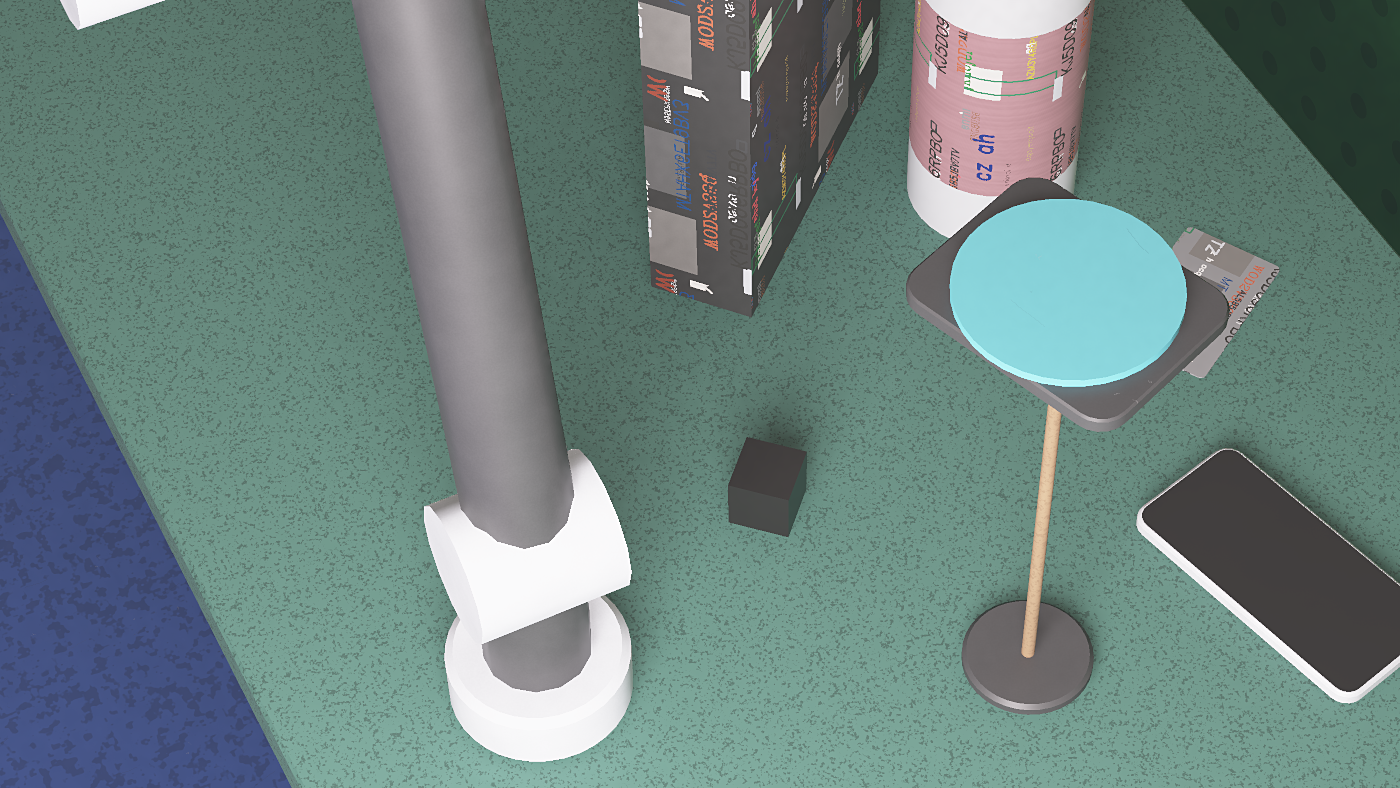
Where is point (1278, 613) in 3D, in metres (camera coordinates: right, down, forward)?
(0.273, 0.104, 1.552)

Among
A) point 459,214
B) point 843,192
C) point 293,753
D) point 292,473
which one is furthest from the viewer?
point 843,192

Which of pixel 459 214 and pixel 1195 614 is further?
pixel 1195 614

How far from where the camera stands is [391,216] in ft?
5.66

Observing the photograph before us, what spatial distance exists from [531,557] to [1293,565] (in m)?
0.39

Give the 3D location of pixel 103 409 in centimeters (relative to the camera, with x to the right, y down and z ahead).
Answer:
(-30.3, 0.8, 166.9)

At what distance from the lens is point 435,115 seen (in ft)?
4.15

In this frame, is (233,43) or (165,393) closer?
(165,393)

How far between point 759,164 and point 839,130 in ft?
0.47

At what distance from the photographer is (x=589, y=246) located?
1709 millimetres

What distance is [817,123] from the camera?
5.531 ft

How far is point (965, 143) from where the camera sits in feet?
5.40

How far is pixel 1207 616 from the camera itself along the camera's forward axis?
1.56 meters

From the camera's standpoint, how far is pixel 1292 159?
5.701ft

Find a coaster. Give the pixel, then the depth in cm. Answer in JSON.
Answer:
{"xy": [1068, 292], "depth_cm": 132.9}

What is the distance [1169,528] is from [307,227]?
1.568ft

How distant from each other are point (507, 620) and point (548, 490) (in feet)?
0.21

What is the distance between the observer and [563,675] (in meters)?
1.50
